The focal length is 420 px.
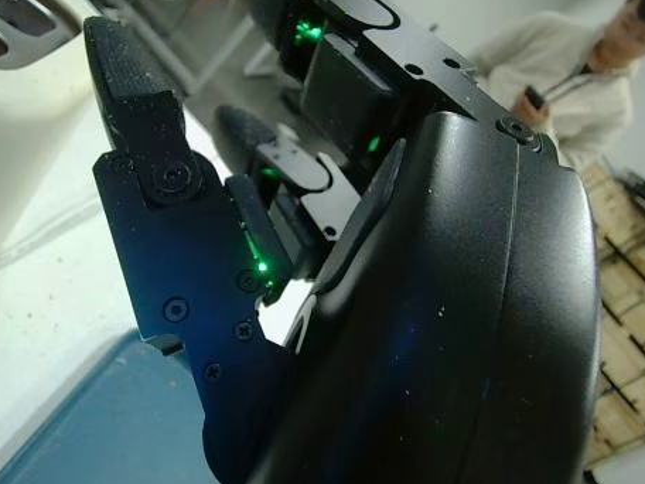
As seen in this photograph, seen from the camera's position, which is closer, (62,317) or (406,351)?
(406,351)

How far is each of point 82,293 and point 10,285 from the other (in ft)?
0.14

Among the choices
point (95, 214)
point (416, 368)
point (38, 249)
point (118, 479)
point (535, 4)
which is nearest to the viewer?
point (416, 368)

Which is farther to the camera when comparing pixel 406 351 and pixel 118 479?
pixel 118 479

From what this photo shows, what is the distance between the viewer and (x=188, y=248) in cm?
7.5

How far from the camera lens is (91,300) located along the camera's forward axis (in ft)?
0.93

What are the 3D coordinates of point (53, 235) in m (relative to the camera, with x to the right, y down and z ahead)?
(-0.191, -0.004, 0.290)

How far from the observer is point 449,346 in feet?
0.19

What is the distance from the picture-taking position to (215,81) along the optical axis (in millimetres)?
2912

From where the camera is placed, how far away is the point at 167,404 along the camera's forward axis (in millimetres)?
279

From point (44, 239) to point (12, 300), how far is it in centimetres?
5.4

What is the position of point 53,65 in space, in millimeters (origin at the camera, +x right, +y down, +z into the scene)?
(-98, -64, 144)

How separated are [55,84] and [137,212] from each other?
0.10 metres

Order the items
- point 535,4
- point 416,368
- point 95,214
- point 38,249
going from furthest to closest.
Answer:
point 535,4
point 95,214
point 38,249
point 416,368

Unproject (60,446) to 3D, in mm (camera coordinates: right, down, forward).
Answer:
(-137, 106, 219)

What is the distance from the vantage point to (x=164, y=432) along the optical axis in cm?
26.8

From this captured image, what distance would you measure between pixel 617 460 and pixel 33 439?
3.57m

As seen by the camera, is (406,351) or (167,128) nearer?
(406,351)

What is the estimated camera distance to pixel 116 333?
0.929 feet

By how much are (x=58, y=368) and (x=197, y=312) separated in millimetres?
223

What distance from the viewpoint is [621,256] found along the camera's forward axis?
107.45 inches

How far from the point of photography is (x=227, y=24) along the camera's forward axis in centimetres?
267.4

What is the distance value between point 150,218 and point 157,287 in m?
0.01
